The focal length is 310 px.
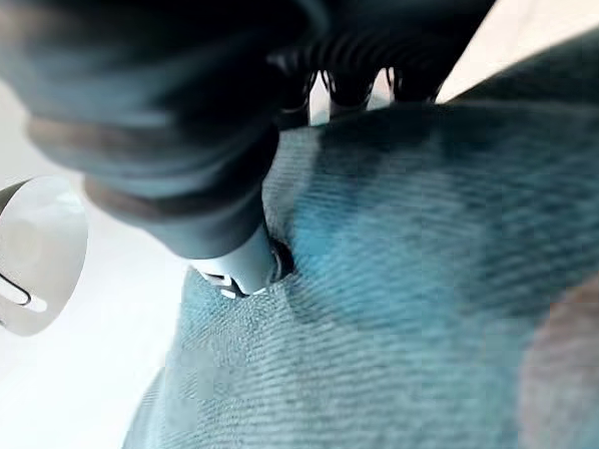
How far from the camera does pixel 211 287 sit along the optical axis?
134mm

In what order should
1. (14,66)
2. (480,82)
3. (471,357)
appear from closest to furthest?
(14,66) < (471,357) < (480,82)

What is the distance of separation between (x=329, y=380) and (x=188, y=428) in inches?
2.68

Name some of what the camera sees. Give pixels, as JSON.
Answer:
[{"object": "teal cushion", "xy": [394, 312]}]

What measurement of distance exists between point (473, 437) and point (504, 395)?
1.1 centimetres

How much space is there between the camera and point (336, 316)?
0.306ft

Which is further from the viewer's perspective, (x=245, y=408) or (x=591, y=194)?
(x=245, y=408)

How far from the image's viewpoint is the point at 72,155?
6.1 centimetres

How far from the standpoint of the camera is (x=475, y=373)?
6.7 cm

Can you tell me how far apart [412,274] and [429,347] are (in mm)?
18

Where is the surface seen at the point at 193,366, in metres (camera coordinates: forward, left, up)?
(0.129, 0.045, -0.060)

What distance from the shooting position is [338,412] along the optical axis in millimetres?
82

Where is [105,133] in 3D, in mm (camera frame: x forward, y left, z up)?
(58, 36, 17)

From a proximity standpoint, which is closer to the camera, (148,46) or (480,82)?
(148,46)

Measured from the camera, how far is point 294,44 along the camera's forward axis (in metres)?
0.068

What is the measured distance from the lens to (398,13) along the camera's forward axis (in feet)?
0.226

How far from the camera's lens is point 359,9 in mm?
66

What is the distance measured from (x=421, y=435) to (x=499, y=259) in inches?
1.66
